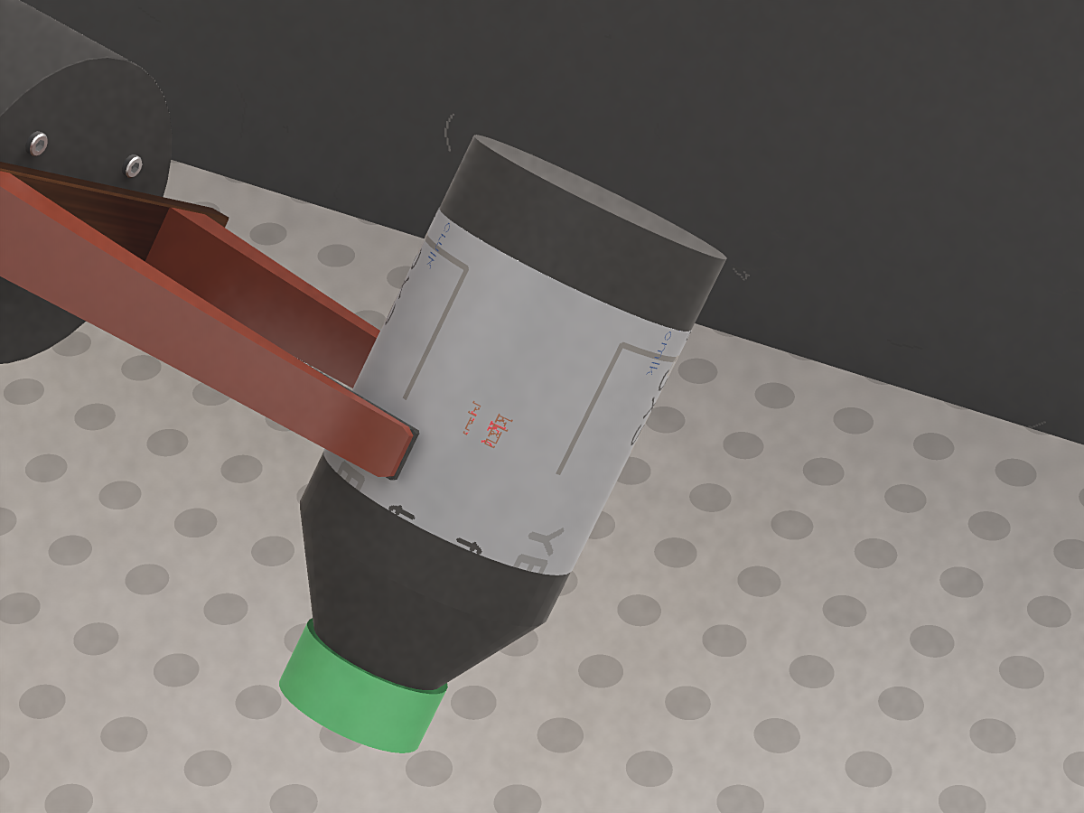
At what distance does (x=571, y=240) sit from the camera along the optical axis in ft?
1.422

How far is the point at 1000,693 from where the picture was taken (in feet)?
2.171

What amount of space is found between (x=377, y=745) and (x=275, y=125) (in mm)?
384

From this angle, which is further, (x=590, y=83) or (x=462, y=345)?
(x=590, y=83)

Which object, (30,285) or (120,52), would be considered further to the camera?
(120,52)

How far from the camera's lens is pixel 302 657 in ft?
1.529

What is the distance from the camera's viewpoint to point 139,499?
712 millimetres

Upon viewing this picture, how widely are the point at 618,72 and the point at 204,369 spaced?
310mm

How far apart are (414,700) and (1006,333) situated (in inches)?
12.56

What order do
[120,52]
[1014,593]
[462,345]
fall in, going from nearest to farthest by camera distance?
[462,345]
[1014,593]
[120,52]

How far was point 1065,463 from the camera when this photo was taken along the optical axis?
2.402 feet

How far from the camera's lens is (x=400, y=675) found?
1.507ft

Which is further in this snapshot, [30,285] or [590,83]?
[590,83]

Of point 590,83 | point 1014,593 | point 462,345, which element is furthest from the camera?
point 590,83

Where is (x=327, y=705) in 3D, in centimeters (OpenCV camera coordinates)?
(-4.0, 5.6, 46.0)

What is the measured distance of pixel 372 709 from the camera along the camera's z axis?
0.460 meters

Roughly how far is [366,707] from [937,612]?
0.267 meters

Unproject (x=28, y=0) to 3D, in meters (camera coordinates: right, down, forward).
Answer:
(-0.173, -0.137, 0.824)

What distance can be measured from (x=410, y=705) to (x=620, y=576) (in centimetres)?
23.5

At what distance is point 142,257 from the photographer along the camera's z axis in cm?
53.1

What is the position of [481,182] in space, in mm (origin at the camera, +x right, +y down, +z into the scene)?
(-11, -41, 443)

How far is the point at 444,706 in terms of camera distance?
0.654 m

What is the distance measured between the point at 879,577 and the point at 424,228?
20.5 centimetres
